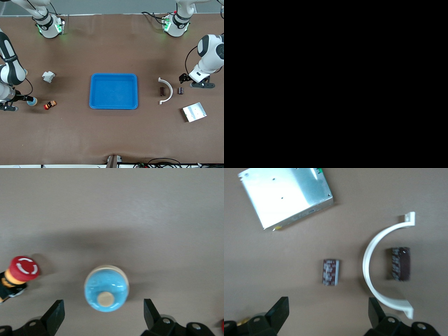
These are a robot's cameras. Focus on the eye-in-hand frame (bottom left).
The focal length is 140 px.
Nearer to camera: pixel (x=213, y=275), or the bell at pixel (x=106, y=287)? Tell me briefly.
the bell at pixel (x=106, y=287)
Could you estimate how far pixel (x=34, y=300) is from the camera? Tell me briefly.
Close to 8.5 inches.
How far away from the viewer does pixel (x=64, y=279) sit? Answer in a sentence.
The camera is 8.2 inches from pixel (x=64, y=279).
